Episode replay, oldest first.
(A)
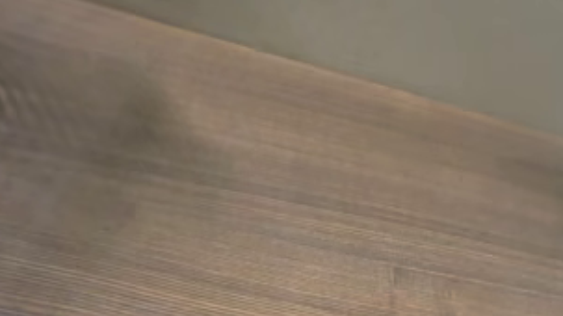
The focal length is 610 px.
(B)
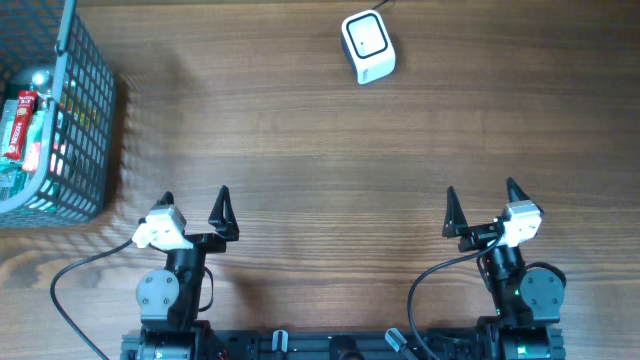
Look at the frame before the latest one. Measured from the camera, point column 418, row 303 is 36.4 cm away.
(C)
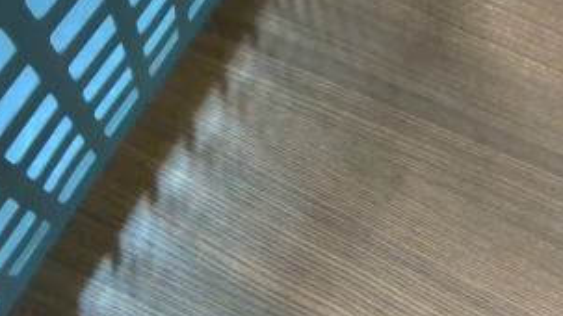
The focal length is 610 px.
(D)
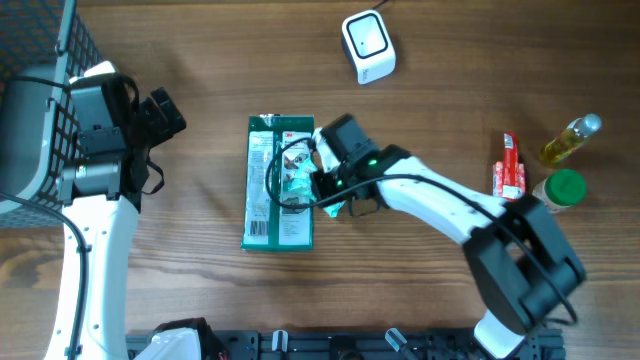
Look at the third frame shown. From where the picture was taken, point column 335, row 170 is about 34.2 cm away.
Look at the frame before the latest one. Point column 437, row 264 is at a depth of 32.2 cm.
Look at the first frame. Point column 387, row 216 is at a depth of 43.4 cm.
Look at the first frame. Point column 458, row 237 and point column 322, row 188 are 10.6 cm apart.
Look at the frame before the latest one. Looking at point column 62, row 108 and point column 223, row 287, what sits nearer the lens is point column 62, row 108.
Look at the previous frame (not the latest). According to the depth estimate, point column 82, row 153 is 28.1 cm from the camera.
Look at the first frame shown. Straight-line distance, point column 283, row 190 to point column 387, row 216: 7.7 cm.
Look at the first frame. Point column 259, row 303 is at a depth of 33.9 cm.
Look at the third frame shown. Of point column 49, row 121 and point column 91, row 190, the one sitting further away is point column 91, row 190.
